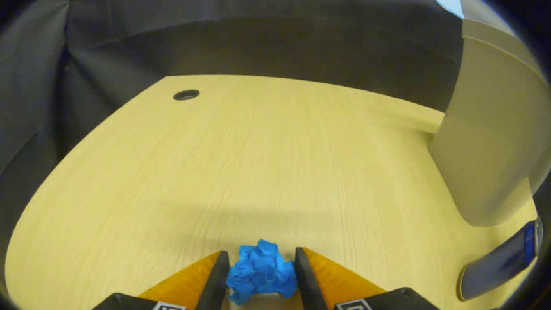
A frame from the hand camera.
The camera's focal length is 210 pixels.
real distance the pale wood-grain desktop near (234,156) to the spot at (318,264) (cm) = 17.8
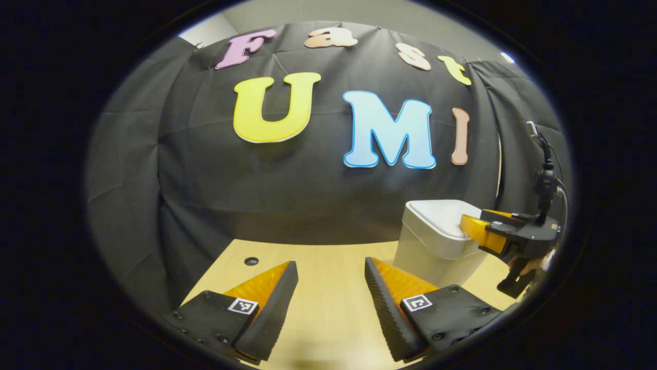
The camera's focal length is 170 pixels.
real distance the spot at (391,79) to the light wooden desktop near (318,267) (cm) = 86.0
